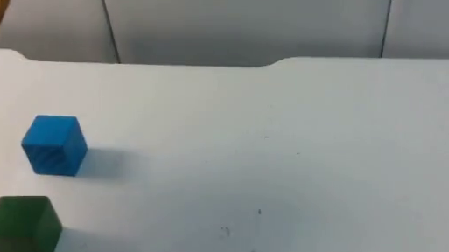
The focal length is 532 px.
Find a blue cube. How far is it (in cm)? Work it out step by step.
Location: (55, 145)
Endpoints: (21, 142), (86, 147)
Size in pixels = √((86 − 21)² + (147 − 142)²) = 65 px
True size ≈ 7.7 cm
Distance = focal length × true size / size in pixels = 532 × 7.7 / 65 = 63.0 cm
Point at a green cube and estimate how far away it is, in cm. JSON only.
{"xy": [23, 229], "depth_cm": 50.4}
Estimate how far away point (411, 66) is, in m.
0.74
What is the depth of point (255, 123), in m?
0.67
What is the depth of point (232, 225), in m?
0.55
